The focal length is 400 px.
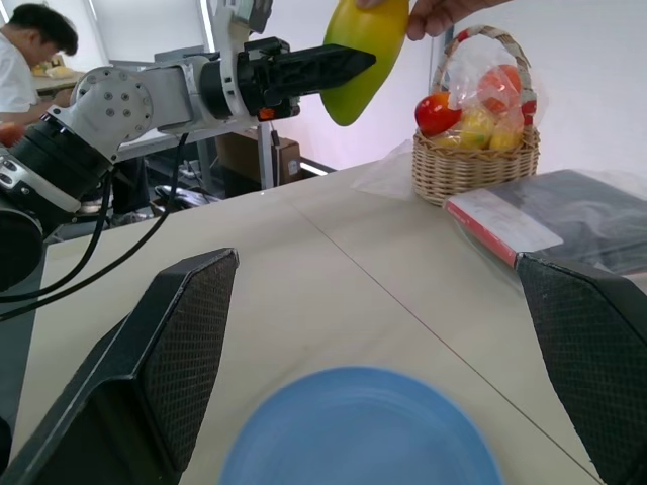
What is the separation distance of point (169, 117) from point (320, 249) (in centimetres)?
29.9

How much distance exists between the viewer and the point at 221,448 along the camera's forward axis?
32.4cm

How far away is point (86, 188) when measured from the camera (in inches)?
12.66

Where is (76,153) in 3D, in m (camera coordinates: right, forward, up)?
(-0.188, 0.307, 0.069)

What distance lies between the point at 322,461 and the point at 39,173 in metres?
0.306

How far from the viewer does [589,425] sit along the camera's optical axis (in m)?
0.073

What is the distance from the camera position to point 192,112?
35.5cm

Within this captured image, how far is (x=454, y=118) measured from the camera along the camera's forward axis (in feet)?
2.051

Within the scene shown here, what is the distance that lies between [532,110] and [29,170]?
62.9 centimetres

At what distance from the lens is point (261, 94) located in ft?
1.085

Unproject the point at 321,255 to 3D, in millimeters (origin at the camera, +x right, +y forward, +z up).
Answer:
(5, 569, -19)

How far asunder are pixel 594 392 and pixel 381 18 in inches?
11.90

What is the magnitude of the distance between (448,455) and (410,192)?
0.487 meters

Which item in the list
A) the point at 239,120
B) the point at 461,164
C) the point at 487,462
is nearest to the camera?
the point at 487,462

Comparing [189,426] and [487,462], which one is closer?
[189,426]

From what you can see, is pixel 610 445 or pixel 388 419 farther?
pixel 388 419

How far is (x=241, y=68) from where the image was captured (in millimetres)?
327

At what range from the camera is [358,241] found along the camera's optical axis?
589 millimetres

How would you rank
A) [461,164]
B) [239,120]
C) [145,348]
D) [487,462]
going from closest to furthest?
1. [145,348]
2. [487,462]
3. [239,120]
4. [461,164]

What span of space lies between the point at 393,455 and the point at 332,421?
5.5cm

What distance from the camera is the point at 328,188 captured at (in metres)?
0.763

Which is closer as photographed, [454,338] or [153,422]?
[153,422]

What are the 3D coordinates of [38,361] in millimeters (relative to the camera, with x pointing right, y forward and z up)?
(-300, 424, -128)
